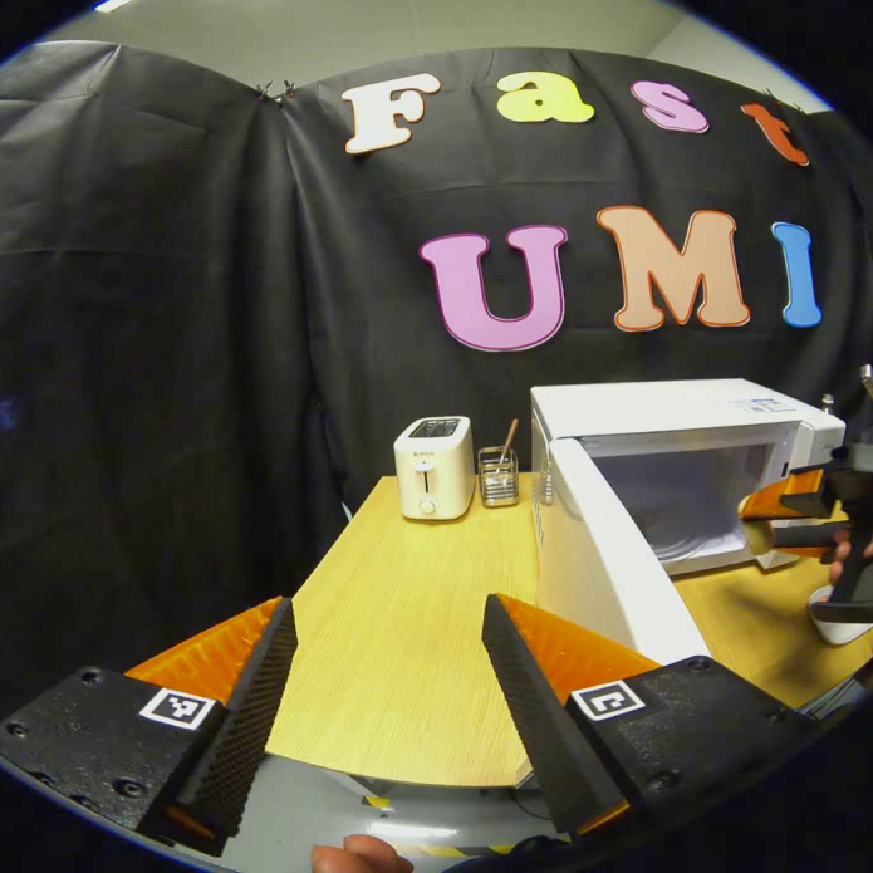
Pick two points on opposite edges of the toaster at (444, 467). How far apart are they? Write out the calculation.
Real size ≈ 13.1 cm
Edges: (397, 472), (472, 465)
Size in the image = √((472 - 397)² + (472 - 465)²) = 75 px
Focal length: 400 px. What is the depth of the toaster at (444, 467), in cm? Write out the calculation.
Distance from the camera = focal length × real size / size in the image = 400 × 13.1 / 75 = 69.9 cm
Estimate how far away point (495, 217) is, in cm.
74.7
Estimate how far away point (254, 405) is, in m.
0.80
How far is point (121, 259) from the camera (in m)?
0.46
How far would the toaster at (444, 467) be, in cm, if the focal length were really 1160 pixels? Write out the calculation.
Distance from the camera = focal length × real size / size in the image = 1160 × 13.1 / 75 = 202.6 cm
